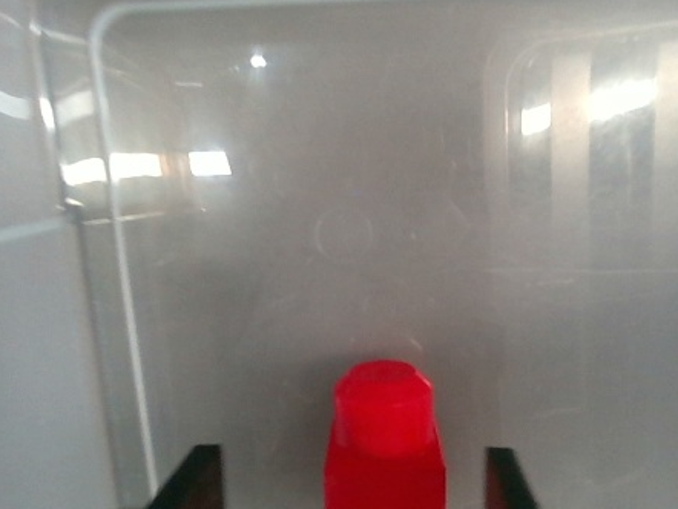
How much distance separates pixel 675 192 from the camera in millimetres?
167

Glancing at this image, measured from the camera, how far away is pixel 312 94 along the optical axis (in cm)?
17.0

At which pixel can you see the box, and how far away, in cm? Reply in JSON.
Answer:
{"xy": [111, 203], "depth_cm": 18.0}

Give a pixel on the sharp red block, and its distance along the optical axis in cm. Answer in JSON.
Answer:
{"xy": [384, 502], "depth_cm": 14.7}

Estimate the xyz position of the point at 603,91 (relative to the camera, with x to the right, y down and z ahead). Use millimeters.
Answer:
(75, -47, 164)

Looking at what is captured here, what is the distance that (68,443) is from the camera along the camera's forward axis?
192 mm

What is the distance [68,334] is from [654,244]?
0.585ft

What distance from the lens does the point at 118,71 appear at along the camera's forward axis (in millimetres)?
174

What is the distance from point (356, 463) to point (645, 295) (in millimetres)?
99

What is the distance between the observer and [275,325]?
0.598 feet

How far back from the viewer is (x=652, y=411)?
17.7 cm

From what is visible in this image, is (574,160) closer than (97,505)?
Yes

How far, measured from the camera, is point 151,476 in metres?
0.194

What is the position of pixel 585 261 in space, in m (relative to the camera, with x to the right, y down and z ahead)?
(0.073, 0.002, 0.171)

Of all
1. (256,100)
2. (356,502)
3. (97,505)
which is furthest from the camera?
(97,505)

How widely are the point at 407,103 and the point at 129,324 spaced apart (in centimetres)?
10.6

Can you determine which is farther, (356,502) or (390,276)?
(390,276)

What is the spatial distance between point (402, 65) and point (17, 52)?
0.350 ft

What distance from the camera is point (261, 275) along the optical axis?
180mm
